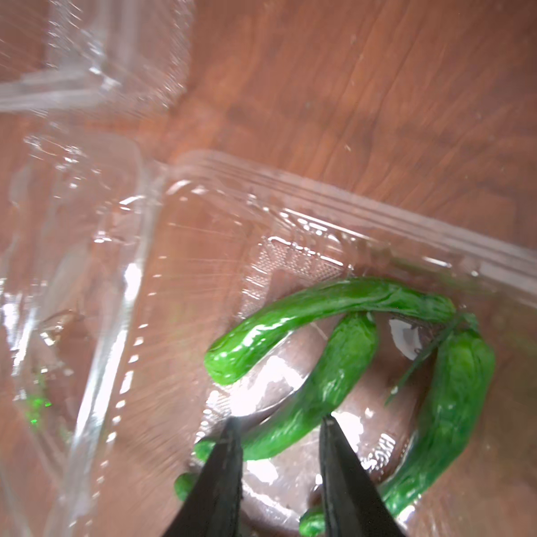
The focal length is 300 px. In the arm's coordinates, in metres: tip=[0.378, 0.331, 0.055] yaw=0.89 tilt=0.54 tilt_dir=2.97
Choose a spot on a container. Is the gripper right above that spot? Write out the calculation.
Container: at (151, 252)
Where the gripper would land: (306, 409)
Gap right in the picture: about -0.084 m
Gap up in the picture: about 0.058 m
Picture right, in the arm's axes = (cos(yaw), sin(yaw)) = (cos(0.89), sin(0.89)) = (0.629, 0.777)
Picture up, in the arm's axes = (-sin(yaw), cos(yaw)) = (-0.777, 0.629)
Move = gap right * picture right + gap up * picture up = -0.084 * (0.629, 0.777) + 0.058 * (-0.777, 0.629) = (-0.098, -0.029) m
Target = tip + move = (0.378, 0.331) + (-0.098, -0.029) = (0.280, 0.302) m
Distance to move = sqrt((-0.098)^2 + (-0.029)^2) = 0.102 m
Lined up (within 0.02 m)? 0.102 >= 0.02, so no
